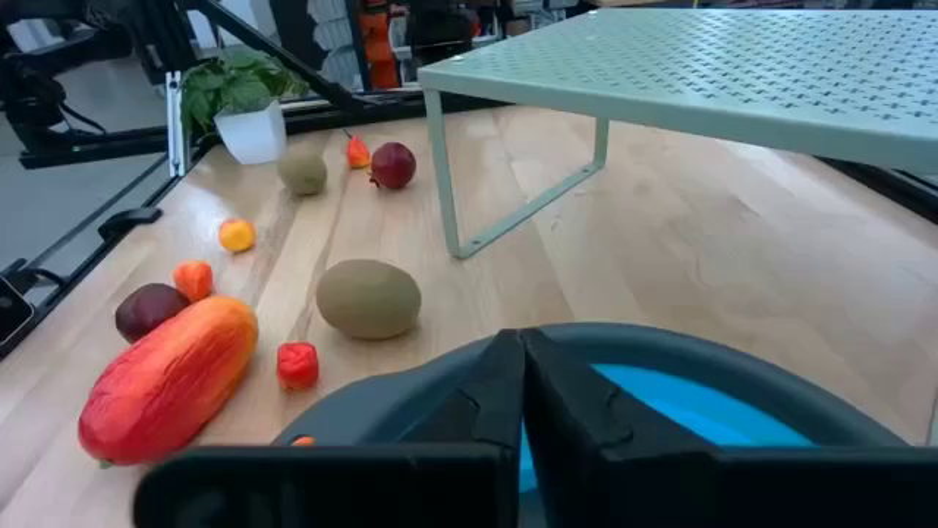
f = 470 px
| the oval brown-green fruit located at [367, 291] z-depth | 0.308 metres |
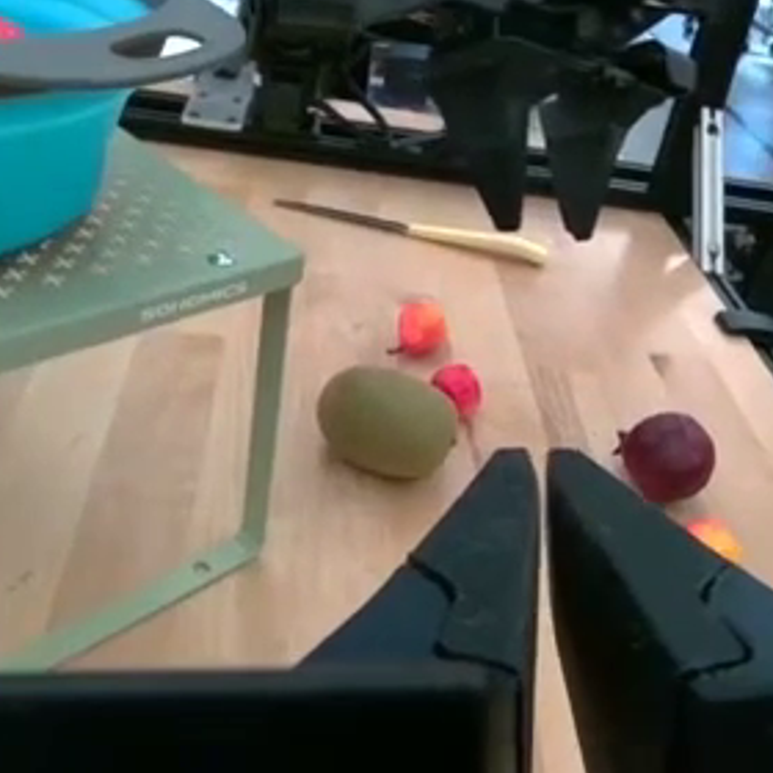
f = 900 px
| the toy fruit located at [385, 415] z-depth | 0.444 metres |
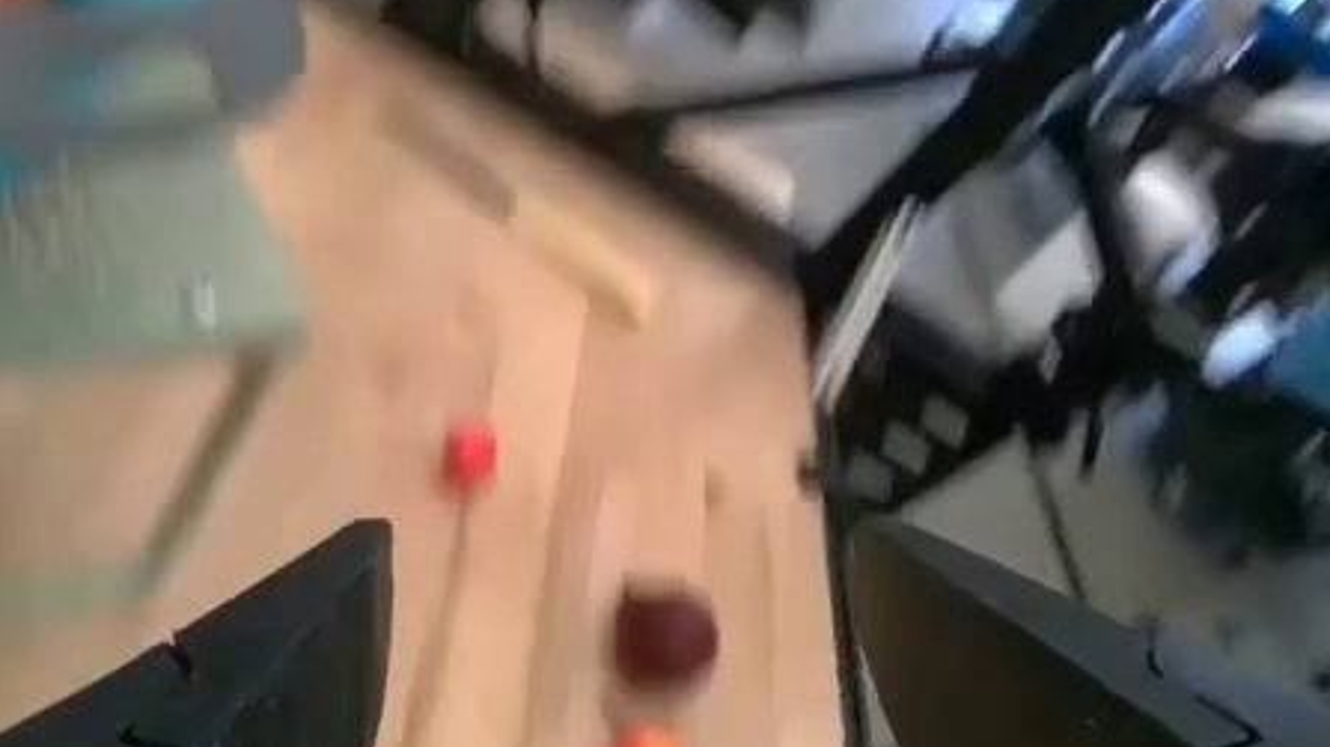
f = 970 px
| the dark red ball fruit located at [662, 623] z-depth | 0.428 metres |
